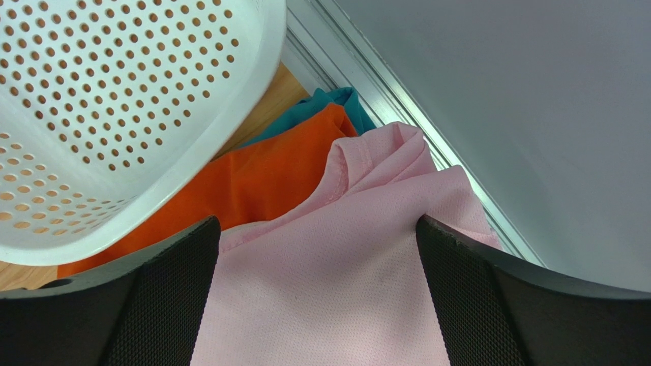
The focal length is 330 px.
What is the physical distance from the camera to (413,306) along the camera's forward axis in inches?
5.95

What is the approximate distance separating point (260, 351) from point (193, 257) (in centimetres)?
8.1

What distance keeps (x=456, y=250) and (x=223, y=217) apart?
0.138 metres

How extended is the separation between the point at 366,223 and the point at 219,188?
104 millimetres

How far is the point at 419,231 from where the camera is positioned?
147 mm

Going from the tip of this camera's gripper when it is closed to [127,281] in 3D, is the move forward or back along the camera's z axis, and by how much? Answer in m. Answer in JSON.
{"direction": "back", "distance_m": 0.069}

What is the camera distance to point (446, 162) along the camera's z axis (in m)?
0.298

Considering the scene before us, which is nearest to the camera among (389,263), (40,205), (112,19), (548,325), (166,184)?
(548,325)

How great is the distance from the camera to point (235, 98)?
17.0 cm

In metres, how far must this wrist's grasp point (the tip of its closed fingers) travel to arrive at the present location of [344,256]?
0.021

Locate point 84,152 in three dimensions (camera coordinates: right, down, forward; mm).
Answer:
(-188, -23, 257)

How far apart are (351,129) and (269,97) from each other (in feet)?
0.319

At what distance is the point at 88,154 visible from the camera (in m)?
0.258

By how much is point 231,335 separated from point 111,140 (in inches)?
7.26

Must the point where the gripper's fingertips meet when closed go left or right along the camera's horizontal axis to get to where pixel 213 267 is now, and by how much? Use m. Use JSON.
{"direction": "left", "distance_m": 0.046}

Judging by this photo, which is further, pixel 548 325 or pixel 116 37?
pixel 116 37

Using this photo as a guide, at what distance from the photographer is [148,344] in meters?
0.089

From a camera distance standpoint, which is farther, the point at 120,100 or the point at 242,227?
the point at 120,100

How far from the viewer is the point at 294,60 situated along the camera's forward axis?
26.8 cm

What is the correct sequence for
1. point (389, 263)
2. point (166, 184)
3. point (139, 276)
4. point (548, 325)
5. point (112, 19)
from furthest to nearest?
1. point (112, 19)
2. point (166, 184)
3. point (389, 263)
4. point (139, 276)
5. point (548, 325)

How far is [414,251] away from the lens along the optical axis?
0.495 feet

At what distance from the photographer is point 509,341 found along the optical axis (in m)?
0.077

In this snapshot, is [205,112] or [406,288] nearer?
[406,288]

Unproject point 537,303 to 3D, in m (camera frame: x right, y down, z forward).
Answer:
(0.045, 0.025, 0.068)

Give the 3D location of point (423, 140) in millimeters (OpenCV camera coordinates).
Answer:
(49, -20, 157)

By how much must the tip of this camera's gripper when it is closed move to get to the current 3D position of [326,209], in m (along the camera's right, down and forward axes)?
(0.003, -0.004, 0.010)

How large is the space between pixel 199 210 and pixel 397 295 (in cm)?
13.0
